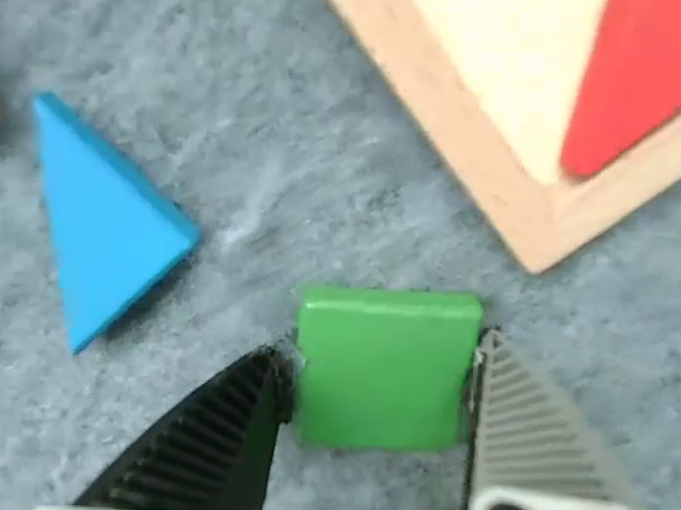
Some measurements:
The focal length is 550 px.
### What depth would a depth sensor at the camera report for the light-blue triangle @ <104, 227>? Use centimeters. Tell me briefly.
Roughly 10 centimetres.

### Is it the wooden tray @ <473, 133> or the green square @ <387, 367> that's farther from the camera? Answer in a sentence.
The green square is the more distant one.

### If you stretched a string from the light-blue triangle @ <104, 227> straight to the green square @ <387, 367>, how long would it be? Use centimeters. Tell me briefly.
Around 6 centimetres, point to point.

### What's the length of the vector from the desk @ <301, 159> to the wooden tray @ <473, 133>? Use centimeters. Tell me briefly.
Just about 3 centimetres.

### What's the camera's distance to the desk @ <301, 159>? Use centimeters. Tell me briefly.
Depth: 10 centimetres.

### What is the direct line distance between the point at <484, 371> and the point at <373, 484>? Use centimeters. Tell me briefly.
Around 5 centimetres.

### Estimate the camera's range to the point at <447, 281>. Use centimeters. Answer in a sentence.
It's roughly 11 centimetres from the lens.

